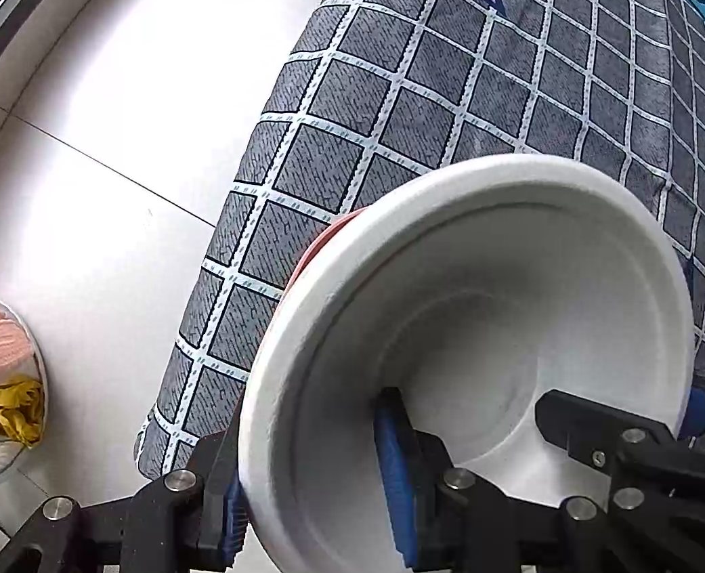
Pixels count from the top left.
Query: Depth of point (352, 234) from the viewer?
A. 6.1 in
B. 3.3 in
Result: B
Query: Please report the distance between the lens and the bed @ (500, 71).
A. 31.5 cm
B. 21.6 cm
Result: B
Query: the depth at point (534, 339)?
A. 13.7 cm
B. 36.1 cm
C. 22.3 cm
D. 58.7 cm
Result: A
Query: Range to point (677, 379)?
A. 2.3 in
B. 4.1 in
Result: B
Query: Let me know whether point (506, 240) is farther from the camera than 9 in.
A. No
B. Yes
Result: A
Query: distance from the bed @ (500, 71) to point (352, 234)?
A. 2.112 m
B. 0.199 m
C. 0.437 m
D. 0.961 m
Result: B
